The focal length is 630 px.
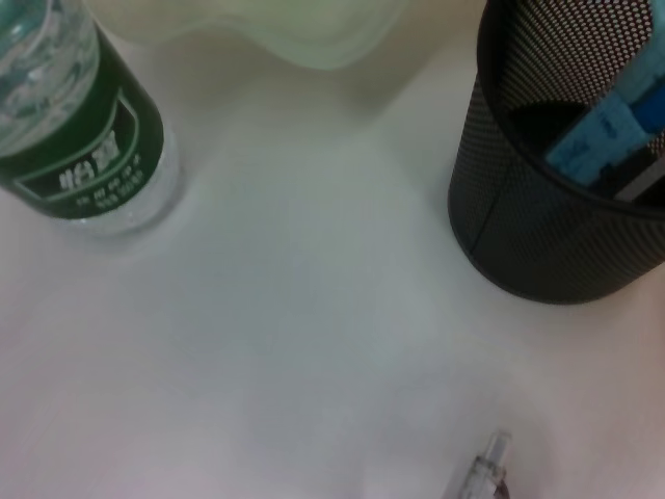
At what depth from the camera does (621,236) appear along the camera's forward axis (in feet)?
0.501

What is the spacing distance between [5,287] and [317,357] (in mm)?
127

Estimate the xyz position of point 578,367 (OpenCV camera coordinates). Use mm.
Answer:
(85, 41, 225)

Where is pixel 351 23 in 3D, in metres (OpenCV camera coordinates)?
(0.005, -0.089, 0.247)

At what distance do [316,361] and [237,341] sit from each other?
0.031 meters

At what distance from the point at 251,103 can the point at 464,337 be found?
0.130m

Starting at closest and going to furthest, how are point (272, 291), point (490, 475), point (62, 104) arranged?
point (62, 104), point (490, 475), point (272, 291)

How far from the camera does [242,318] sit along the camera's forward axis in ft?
0.786

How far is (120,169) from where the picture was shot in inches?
8.29

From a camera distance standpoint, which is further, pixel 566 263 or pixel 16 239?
pixel 16 239

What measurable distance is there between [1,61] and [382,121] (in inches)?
5.69

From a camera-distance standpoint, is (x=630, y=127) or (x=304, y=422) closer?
(x=630, y=127)

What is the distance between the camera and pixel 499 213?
0.586 ft

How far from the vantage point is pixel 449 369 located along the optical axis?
0.748ft

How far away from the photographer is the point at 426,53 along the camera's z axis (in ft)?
0.873

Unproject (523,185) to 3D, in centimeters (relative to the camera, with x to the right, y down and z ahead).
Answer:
(4.4, -1.6, 15.2)

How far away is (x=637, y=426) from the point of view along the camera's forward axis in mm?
218

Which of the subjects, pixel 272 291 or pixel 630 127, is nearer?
pixel 630 127

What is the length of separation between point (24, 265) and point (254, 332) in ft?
0.319

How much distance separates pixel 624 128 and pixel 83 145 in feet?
0.520

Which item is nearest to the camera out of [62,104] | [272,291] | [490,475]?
[62,104]

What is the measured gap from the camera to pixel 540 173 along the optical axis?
0.140m

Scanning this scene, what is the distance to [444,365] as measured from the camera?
0.750ft
